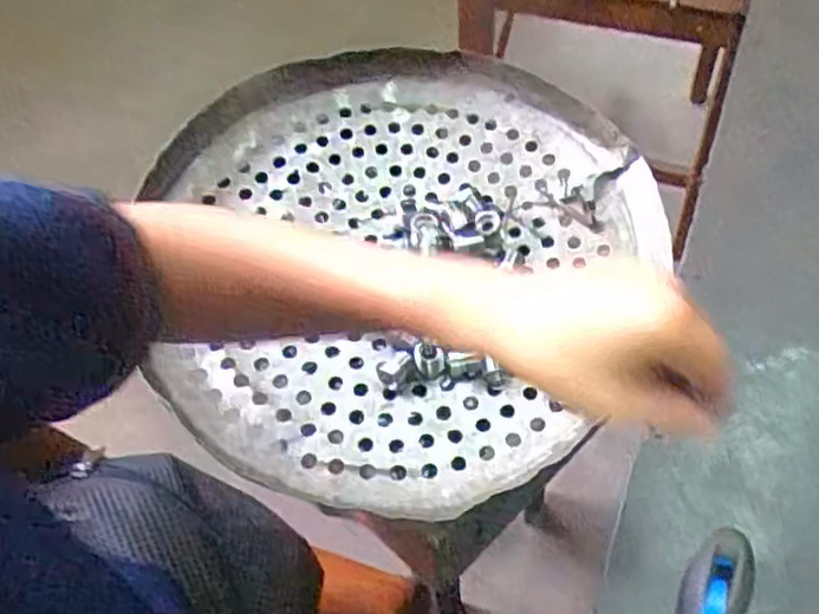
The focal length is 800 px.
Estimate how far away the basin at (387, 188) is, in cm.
58.6
